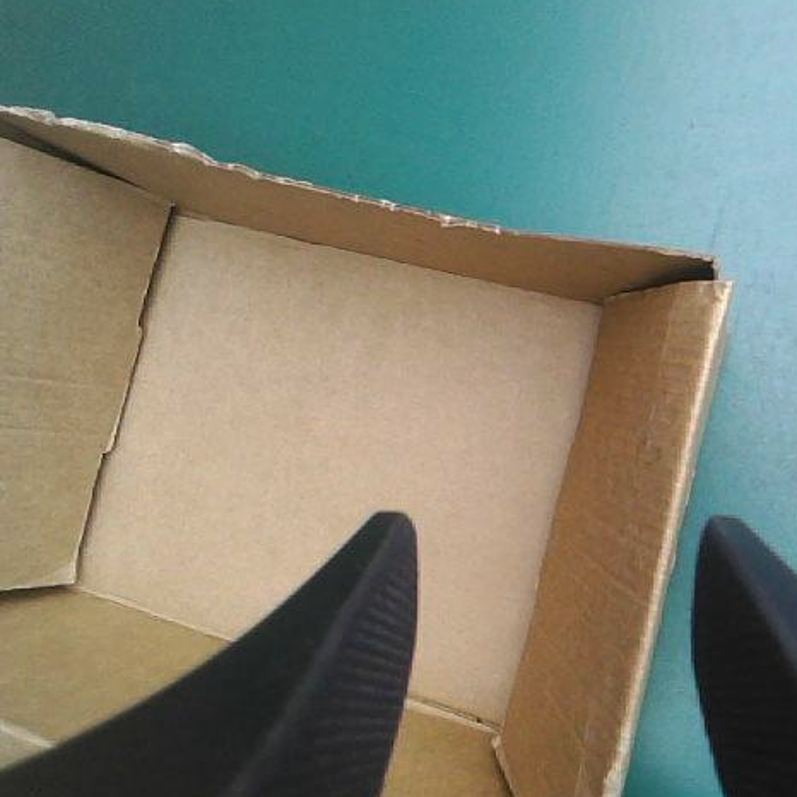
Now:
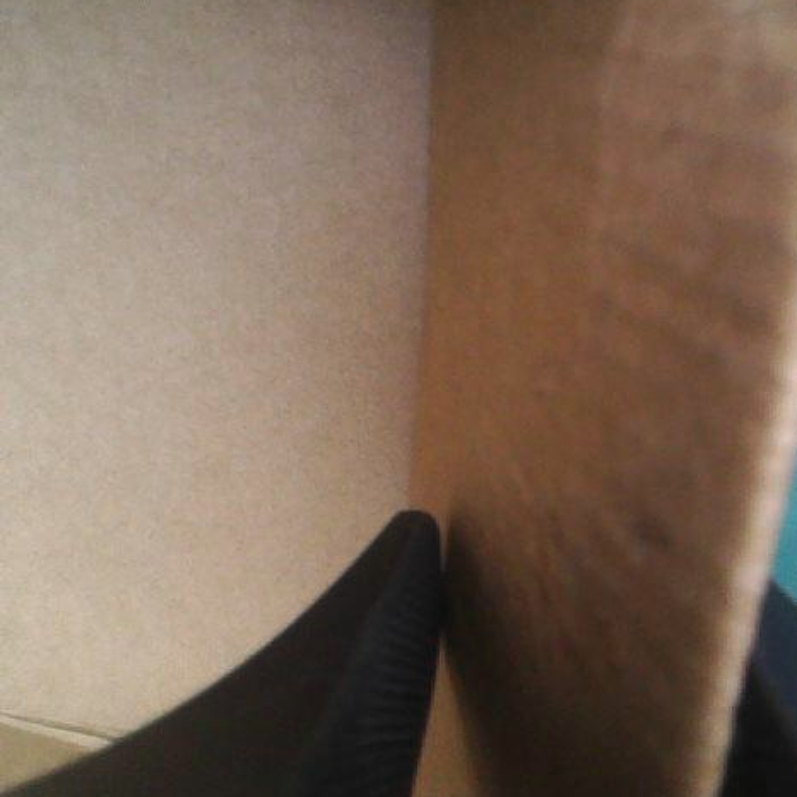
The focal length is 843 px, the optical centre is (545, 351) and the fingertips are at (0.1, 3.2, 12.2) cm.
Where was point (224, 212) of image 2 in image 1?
[493, 387]
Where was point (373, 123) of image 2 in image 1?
[568, 354]
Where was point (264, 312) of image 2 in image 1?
[501, 434]
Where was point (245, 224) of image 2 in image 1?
[501, 393]
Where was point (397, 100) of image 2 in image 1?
[580, 344]
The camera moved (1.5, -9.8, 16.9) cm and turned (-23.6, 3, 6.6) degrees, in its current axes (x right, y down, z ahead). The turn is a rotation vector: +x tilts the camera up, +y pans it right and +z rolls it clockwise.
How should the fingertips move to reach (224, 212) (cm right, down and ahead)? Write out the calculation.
Match in image 1: (493, 387)
Lens distortion: small
With the camera's turn undone = (493, 387) rotated by (23.6, -3, -6.6) degrees = (426, 34)
Shift in x = 426 - 224 = 202 px
Pixels from centre = 426 - 545 = -119 px
Depth = (focal length · move right - pixels from centre · move ahead) / shift = (843 · 1.5 - (-119) · 16.9) / 202 = (1264.5 - (-2011.1)) / 202 = 3275.6 / 202 = 16.2 cm
Right of the camera = (x - centre x) · depth / focal length = (224 - 545) · 16.2 / 843 = -6.2 cm
Down from the camera = (y - centre y) · depth / focal length = (212 - 351) · 16.2 / 843 = -2.7 cm
Offset = (right, down, depth) - fingertips = (-6.2, -2.7, 16.2) - (0.1, 3.2, 12.2) = (-6.3, -5.9, 4.0) cm
Would closing now pinch that exact spot? no
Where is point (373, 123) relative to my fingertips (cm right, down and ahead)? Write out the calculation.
Match in image 1: (568, 354)
Lens distortion: small
With the camera's turn undone = (568, 354) rotated by (23.6, -3, -6.6) degrees = (502, -13)
Shift in y = -13 - 123 = -136 px
Pixels from centre = -13 - 351 = -364 px
Depth = (focal length · move down - pixels from centre · move ahead) / shift = (843 · (-9.8) - (-364) · 16.9) / (-136) = (-8261.4 - (-6151.6)) / (-136) = -2109.8 / (-136) = 15.5 cm
Right of the camera = (x - centre x) · depth / focal length = (373 - 545) · 15.5 / 843 = -3.2 cm
Down from the camera = (y - centre y) · depth / focal length = (123 - 351) · 15.5 / 843 = -4.2 cm
Offset = (right, down, depth) - fingertips = (-3.2, -4.2, 15.5) - (0.1, 3.2, 12.2) = (-3.3, -7.4, 3.3) cm
Would closing now pinch that exact spot? no
